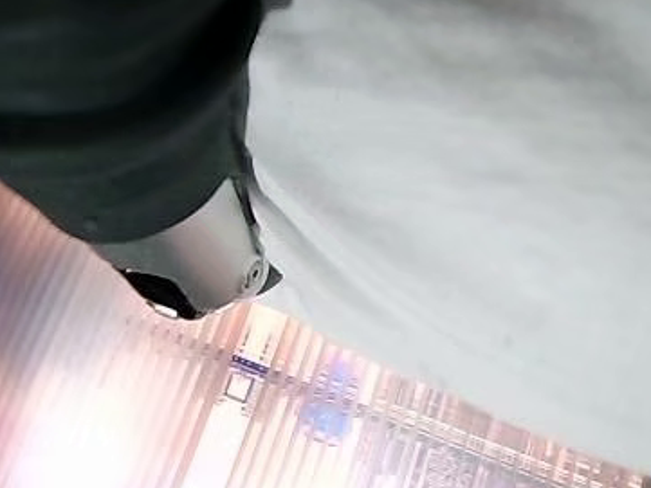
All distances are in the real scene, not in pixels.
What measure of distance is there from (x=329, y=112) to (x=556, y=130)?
1.46 inches

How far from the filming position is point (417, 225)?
0.359 feet

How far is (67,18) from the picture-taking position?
0.063 m

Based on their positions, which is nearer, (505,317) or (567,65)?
(567,65)

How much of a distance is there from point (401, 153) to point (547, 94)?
2.6cm

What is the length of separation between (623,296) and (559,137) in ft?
0.102

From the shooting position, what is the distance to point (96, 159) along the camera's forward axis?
82mm

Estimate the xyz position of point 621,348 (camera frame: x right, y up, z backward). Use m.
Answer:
(0.053, -0.019, -0.105)

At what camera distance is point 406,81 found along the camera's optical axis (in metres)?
0.089

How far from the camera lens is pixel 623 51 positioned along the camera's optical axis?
0.262ft

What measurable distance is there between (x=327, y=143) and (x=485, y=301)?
4.4cm

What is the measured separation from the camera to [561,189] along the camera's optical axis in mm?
99

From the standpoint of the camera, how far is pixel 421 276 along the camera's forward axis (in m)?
0.118

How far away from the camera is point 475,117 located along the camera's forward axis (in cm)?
8.9

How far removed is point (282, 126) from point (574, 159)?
0.051 m

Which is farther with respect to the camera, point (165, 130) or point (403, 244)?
point (403, 244)

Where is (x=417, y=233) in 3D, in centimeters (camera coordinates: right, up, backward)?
(1.8, 0.2, -11.1)

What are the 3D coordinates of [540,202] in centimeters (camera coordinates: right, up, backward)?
(3.7, 0.7, -9.8)

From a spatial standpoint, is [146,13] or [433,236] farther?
[433,236]

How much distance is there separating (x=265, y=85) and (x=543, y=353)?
0.245 feet

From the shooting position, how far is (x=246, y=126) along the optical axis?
0.368 ft
